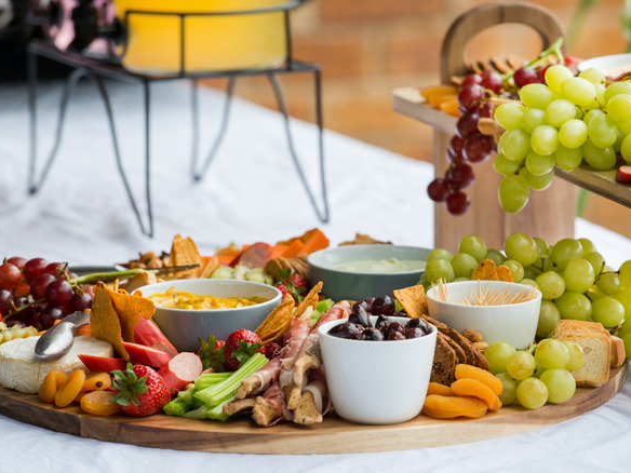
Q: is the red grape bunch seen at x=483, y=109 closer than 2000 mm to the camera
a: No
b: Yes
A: b
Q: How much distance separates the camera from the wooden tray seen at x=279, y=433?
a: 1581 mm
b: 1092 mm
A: b
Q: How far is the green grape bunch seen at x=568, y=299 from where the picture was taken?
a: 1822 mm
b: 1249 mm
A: b
